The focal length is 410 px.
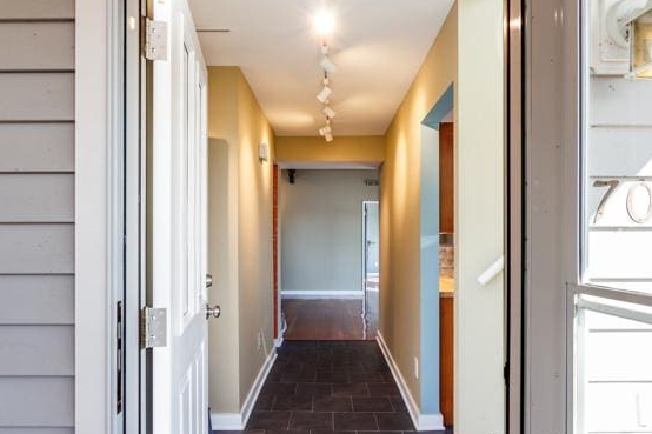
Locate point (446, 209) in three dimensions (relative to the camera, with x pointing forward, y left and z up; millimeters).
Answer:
(3409, -994, 57)

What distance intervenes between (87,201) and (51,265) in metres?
0.18

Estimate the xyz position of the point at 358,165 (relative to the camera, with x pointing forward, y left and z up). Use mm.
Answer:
(5328, -416, 663)

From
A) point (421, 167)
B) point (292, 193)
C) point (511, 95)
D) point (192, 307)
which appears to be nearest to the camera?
point (511, 95)

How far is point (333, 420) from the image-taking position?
2.92m

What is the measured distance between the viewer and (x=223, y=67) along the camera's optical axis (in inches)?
114

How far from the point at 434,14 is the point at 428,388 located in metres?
2.31

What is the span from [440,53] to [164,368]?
2093 millimetres

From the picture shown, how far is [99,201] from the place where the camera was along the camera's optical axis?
3.19 ft

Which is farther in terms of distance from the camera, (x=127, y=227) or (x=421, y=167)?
(x=421, y=167)

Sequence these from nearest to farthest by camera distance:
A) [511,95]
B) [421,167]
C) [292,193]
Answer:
[511,95], [421,167], [292,193]

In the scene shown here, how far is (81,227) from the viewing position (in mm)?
969

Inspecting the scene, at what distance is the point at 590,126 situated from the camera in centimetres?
80

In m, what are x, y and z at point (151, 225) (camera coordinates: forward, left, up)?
(1.10, 0.46, -0.02)

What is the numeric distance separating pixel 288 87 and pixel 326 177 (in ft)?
16.7

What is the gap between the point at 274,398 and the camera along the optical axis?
3332mm

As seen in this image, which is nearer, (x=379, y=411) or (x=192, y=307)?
(x=192, y=307)

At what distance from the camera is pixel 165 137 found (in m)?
1.11

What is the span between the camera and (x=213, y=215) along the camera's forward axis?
287 cm

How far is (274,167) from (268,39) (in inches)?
104

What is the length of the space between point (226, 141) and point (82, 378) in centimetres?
211

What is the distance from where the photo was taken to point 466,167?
1.97m

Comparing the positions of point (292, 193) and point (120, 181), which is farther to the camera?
point (292, 193)
